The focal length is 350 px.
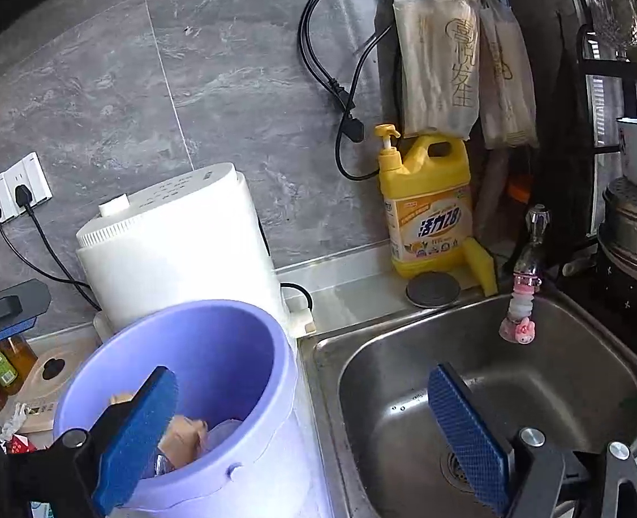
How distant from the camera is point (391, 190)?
470mm

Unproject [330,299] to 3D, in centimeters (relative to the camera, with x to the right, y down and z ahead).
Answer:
(1.8, 6.3, 54.8)

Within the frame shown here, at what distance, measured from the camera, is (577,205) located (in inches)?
15.89

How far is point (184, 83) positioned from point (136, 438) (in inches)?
19.11

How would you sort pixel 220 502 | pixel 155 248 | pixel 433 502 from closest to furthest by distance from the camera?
pixel 220 502
pixel 155 248
pixel 433 502

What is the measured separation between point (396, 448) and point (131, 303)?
0.385 metres

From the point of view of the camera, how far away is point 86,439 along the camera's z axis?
0.064 metres

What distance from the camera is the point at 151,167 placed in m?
0.470

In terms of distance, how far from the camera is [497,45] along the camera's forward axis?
385mm

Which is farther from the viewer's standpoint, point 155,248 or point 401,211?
point 401,211

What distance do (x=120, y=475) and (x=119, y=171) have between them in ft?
1.674

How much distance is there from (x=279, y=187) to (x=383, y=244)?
197 millimetres

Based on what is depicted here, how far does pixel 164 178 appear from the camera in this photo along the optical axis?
0.480 meters

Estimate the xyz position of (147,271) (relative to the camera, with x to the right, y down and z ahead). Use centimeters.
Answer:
(-15.5, 1.1, 29.1)

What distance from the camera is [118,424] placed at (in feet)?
0.242

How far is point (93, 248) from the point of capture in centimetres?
27.7

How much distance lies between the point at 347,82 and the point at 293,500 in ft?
1.675

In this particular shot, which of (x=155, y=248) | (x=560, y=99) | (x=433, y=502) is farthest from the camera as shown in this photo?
(x=560, y=99)

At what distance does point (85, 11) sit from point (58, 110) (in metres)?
0.167

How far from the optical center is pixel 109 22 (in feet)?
1.181

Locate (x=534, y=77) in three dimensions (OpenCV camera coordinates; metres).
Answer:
(0.331, -0.277, 0.401)

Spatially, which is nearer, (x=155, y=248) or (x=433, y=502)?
(x=155, y=248)
